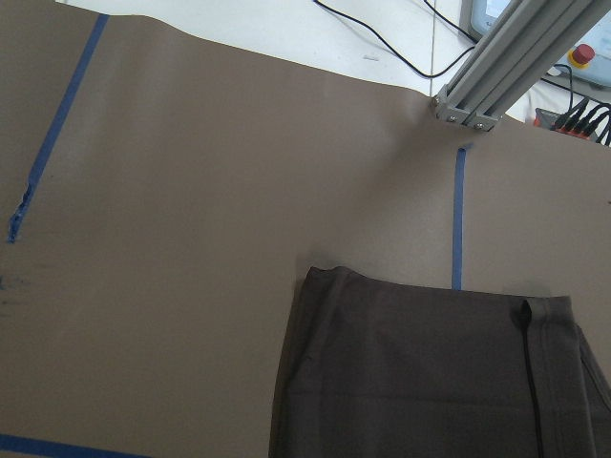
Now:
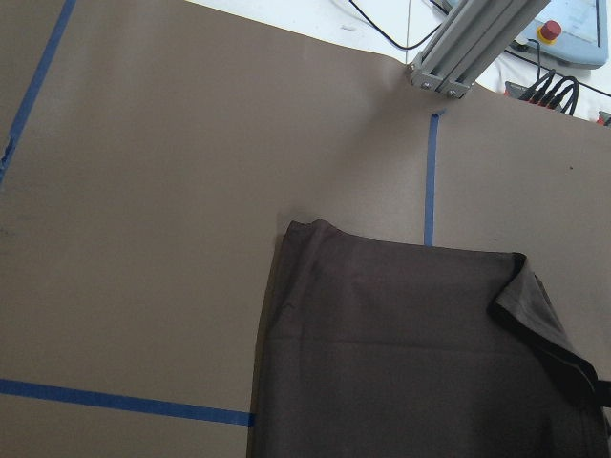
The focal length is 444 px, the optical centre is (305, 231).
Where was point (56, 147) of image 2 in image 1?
[74, 192]
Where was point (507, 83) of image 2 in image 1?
[537, 110]
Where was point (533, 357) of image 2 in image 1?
[572, 412]
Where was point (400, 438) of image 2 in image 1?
out of view
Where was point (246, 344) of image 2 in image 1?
[264, 399]
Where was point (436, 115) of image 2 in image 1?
[463, 150]
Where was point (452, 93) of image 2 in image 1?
[479, 126]
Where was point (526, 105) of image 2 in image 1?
[558, 136]
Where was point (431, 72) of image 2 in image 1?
[457, 105]
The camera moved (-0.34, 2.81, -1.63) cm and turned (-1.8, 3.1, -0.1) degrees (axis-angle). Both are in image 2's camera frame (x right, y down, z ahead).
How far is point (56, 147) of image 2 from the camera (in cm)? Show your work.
Match in image 1: (74, 192)
Lens distortion: small
Without the rotation = (74, 192) rotated by (1.8, -3.1, 0.1) degrees = (42, 176)
Shift in y = 176 - 147 = 29 px
Pixels from centre = 176 - 231 = -55 px
Depth = (focal length × move down - pixels from centre × move ahead) / shift = (444 × 2.81 - (-55) × (-1.63)) / 29 = (1247.64 - 89.65) / 29 = 1157.99 / 29 = 39.9 cm
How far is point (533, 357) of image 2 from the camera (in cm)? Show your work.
Match in image 1: (572, 412)
Lens distortion: small
Without the rotation = (572, 412) rotated by (1.8, -3.1, 0.1) degrees = (537, 391)
Shift in y = 391 - 357 = 34 px
Pixels from centre = 391 - 231 = 160 px
Depth = (focal length × move down - pixels from centre × move ahead) / shift = (444 × 2.81 - 160 × (-1.63)) / 34 = (1247.64 - (-260.8)) / 34 = 1508.44 / 34 = 44.4 cm
